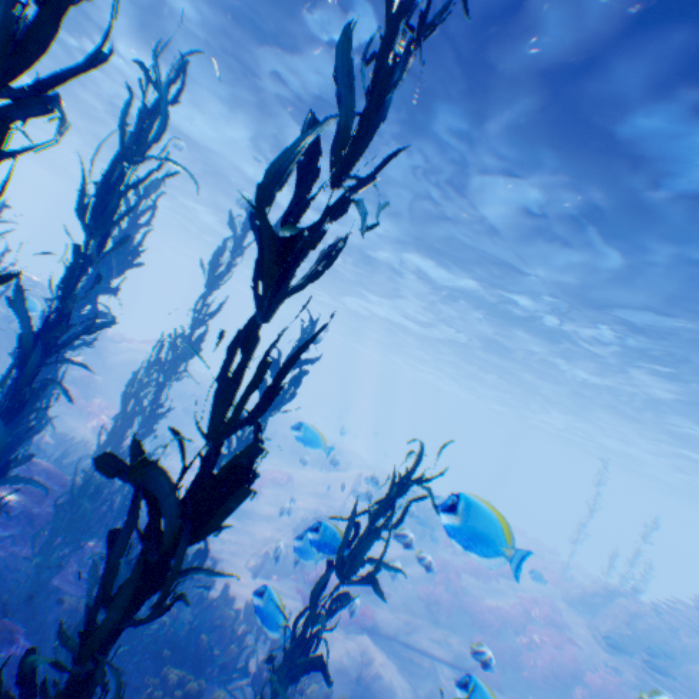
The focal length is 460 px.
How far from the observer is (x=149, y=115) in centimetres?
494

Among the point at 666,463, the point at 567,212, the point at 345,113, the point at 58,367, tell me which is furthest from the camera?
the point at 666,463

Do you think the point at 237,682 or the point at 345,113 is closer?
the point at 345,113

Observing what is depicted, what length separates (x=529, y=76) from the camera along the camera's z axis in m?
8.27

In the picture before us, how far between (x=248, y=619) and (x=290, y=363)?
9812 millimetres

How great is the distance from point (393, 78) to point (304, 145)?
776 millimetres

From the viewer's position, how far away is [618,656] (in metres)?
18.6

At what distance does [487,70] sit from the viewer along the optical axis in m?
8.56

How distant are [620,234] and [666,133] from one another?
3821 millimetres

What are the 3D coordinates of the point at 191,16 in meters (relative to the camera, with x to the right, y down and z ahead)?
(-4.08, -8.58, 11.02)

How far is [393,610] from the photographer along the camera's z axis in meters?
15.9

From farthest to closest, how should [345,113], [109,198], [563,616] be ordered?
[563,616] → [109,198] → [345,113]

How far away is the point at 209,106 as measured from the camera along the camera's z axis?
15434mm

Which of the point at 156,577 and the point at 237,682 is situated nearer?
the point at 156,577

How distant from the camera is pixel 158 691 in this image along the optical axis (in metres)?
6.92

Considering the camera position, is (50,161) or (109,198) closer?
(109,198)

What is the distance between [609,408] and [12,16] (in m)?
33.9

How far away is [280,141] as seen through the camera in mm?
15477

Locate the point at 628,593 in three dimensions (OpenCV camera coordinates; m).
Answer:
(12.20, 10.63, 21.57)

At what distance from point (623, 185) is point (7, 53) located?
1115 cm

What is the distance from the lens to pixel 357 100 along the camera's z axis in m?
11.3

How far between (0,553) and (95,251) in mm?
6563

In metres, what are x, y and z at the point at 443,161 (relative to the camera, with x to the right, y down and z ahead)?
(2.50, -5.13, 12.14)
